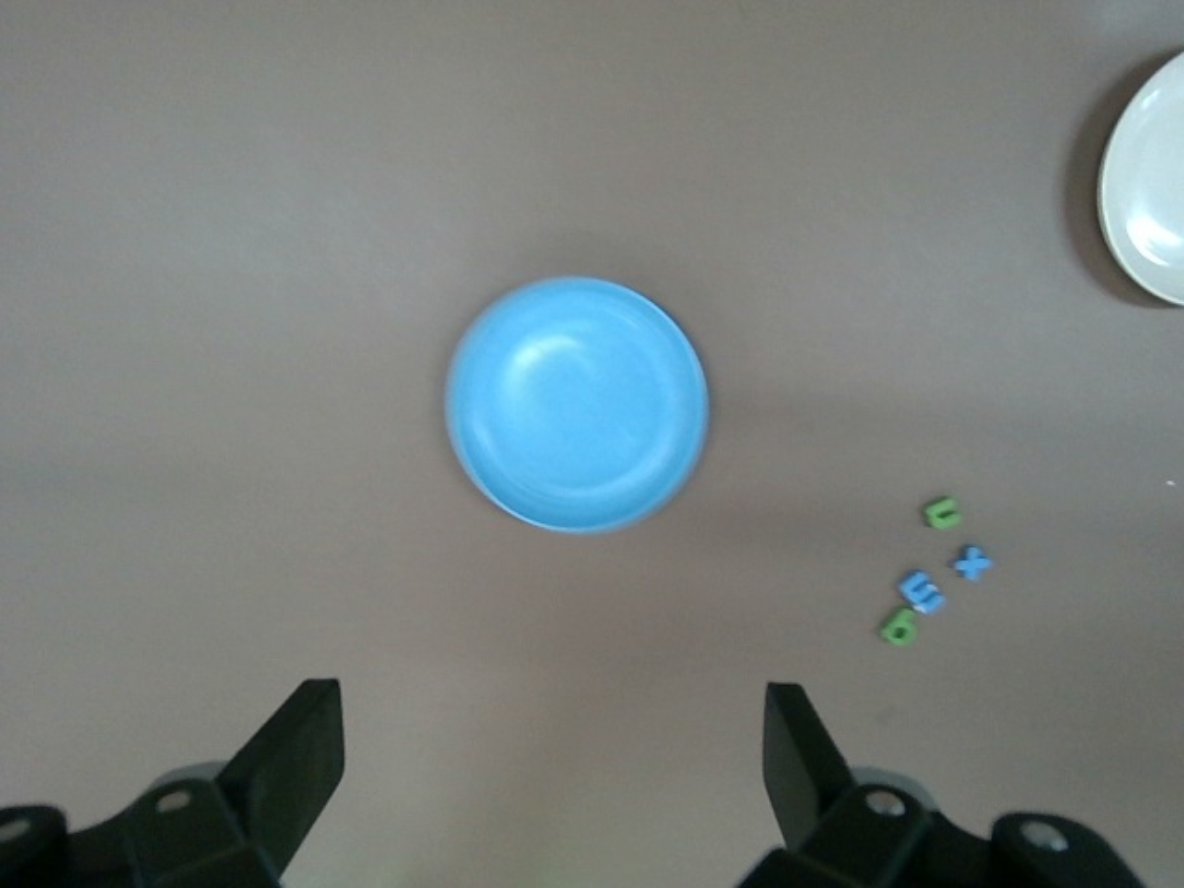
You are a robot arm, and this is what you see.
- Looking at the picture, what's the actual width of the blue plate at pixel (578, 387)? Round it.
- 8 inches
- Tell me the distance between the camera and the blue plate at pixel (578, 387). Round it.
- 23 inches
